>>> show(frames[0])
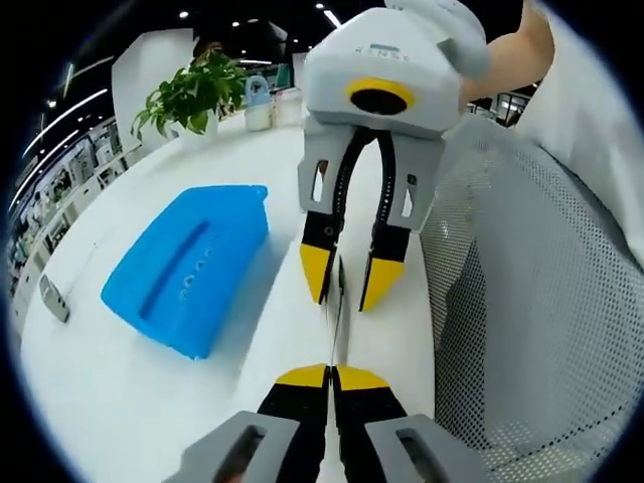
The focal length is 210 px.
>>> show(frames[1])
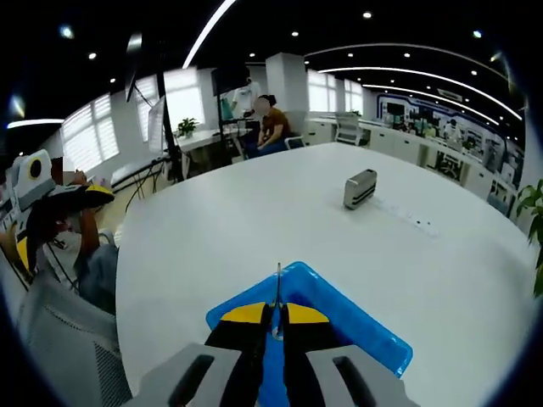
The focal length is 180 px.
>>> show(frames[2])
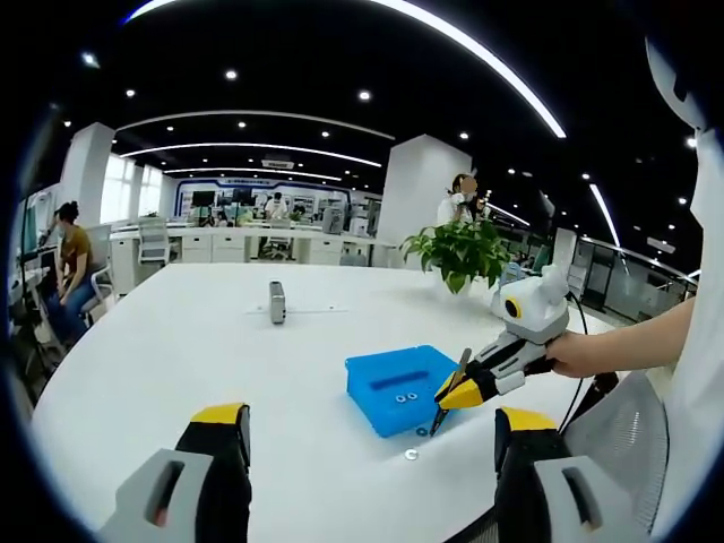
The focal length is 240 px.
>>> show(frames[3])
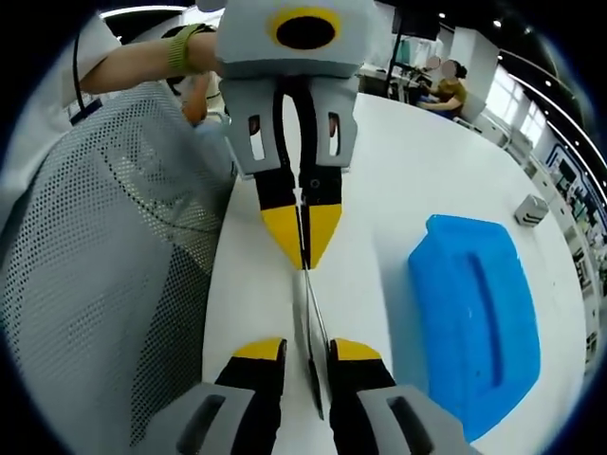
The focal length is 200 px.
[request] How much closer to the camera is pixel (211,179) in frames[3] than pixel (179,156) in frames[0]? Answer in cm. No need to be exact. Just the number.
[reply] 30
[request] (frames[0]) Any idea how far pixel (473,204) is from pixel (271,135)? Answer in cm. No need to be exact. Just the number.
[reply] 56
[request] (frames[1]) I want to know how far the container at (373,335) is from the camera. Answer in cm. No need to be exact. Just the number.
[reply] 11
